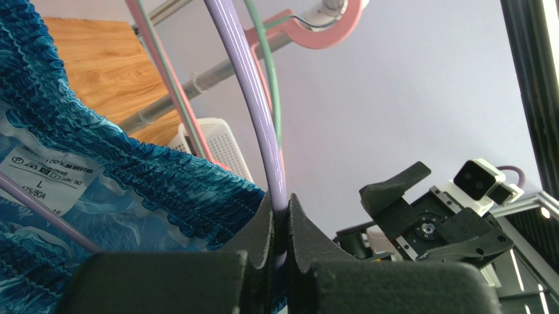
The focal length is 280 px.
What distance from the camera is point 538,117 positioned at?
235.8 cm

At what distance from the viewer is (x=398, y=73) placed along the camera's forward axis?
2.643 feet

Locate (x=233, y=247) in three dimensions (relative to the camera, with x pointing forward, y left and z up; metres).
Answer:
(0.080, 0.014, -0.025)

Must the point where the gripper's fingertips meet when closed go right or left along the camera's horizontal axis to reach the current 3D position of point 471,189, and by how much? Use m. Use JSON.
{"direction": "right", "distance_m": 0.246}

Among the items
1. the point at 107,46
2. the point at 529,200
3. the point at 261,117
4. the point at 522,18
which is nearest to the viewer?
the point at 261,117

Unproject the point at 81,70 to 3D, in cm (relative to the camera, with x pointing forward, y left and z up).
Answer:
(63.4, 45.8, 20.2)

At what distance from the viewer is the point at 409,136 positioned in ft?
2.84

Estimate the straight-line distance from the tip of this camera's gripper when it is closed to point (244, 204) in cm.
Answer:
2.5

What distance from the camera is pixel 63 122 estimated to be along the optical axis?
16.3cm

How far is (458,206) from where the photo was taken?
36.1 centimetres

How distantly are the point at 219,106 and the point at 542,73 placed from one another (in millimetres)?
2612

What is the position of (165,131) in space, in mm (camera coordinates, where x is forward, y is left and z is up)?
(816, 340, 83)

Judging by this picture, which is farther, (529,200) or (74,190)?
(529,200)

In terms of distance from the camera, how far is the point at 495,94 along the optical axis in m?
0.78

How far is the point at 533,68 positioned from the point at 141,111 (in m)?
2.95

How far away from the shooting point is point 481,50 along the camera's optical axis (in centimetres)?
74.0

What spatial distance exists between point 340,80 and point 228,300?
2.848 ft

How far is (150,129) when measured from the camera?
76.0cm

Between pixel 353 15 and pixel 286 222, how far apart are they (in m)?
0.24

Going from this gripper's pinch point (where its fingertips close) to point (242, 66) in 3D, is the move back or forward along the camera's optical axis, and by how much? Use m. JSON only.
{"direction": "back", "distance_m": 0.057}

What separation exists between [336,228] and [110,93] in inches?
32.43

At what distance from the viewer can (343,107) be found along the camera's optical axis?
87.2 centimetres

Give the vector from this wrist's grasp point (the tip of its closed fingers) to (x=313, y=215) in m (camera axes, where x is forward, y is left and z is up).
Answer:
(0.885, -0.110, -0.183)

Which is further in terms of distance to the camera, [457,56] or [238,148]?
[238,148]

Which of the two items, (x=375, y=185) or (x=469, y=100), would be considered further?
(x=469, y=100)

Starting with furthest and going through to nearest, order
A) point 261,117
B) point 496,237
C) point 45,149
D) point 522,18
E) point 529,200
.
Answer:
point 522,18, point 529,200, point 496,237, point 45,149, point 261,117

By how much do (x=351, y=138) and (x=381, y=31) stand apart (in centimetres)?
32.0
